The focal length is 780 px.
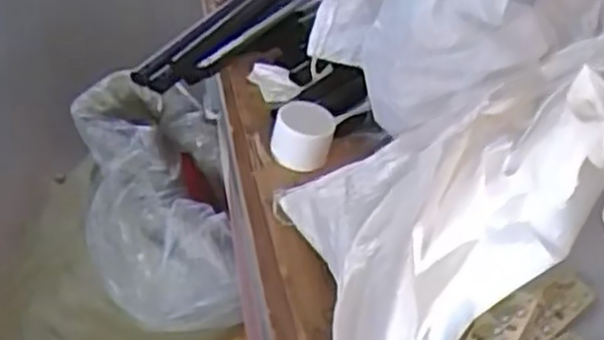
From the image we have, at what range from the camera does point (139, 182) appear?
117.0 cm

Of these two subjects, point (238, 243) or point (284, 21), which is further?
point (238, 243)

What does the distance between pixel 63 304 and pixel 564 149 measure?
0.934m

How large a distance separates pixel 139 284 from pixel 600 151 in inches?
31.09

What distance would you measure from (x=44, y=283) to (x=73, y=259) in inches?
3.24

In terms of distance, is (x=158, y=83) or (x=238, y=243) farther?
(x=238, y=243)

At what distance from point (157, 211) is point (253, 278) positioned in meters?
0.183

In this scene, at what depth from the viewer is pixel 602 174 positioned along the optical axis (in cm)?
63.6

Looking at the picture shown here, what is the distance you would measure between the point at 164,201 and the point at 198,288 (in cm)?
13.8

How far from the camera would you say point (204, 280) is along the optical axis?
3.735 ft

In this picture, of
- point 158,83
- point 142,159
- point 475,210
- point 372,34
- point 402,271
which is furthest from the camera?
point 142,159

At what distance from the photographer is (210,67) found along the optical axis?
0.924 metres

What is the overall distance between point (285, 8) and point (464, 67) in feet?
1.226

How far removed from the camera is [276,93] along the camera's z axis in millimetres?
975

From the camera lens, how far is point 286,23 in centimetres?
99.6

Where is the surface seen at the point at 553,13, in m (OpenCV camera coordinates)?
(0.249, -0.154, 0.770)

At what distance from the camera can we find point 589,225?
2.321ft

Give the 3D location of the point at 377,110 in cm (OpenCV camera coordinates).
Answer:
(7.6, -5.9, 78.0)

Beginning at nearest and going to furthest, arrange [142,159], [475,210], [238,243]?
[475,210]
[238,243]
[142,159]

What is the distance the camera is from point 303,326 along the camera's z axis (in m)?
0.693

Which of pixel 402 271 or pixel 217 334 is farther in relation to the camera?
pixel 217 334

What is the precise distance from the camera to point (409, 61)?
712 mm

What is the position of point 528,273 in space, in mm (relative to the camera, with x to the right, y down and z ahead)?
(193, 88, 656)
